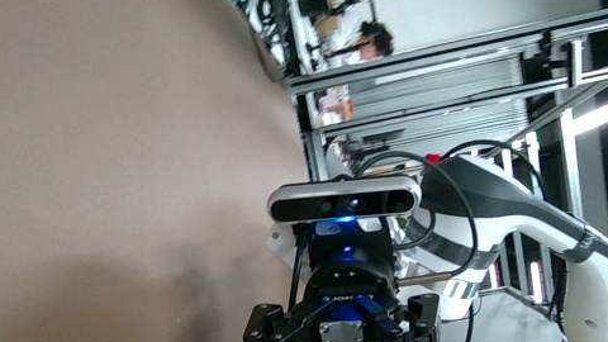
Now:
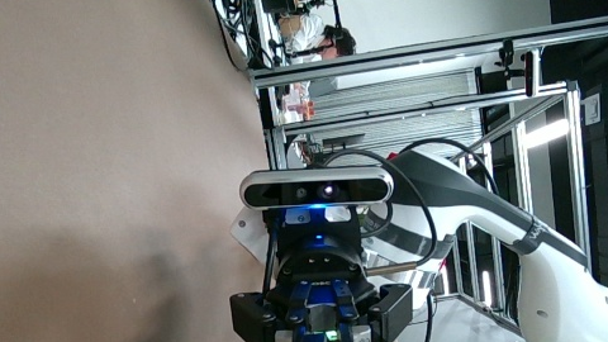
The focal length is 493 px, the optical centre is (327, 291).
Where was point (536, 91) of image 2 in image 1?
[578, 80]
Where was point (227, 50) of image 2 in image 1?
[262, 63]
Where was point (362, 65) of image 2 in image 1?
[401, 65]
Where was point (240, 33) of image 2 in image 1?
[275, 43]
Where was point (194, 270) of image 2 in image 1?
[233, 284]
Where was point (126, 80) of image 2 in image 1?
[164, 111]
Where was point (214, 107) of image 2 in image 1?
[250, 121]
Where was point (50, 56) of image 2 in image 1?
[94, 102]
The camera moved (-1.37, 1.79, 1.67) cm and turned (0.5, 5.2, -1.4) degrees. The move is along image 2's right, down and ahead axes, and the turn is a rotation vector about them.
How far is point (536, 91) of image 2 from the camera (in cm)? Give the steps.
In image 1: (578, 80)
Lens distortion: small
Corrected for the turn = (578, 80) rotated by (-0.5, -5.2, 1.4) degrees = (528, 99)
Shift in x = 528 − 536 = -8 px, too small to triangulate
Depth ≈ 133.6 cm
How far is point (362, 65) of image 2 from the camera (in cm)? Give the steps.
In image 1: (401, 65)
Lens distortion: small
Corrected for the turn = (401, 65) rotated by (-0.5, -5.2, 1.4) degrees = (361, 74)
Shift in y = 74 − 65 = 9 px, too small to triangulate
Depth ≈ 133.0 cm
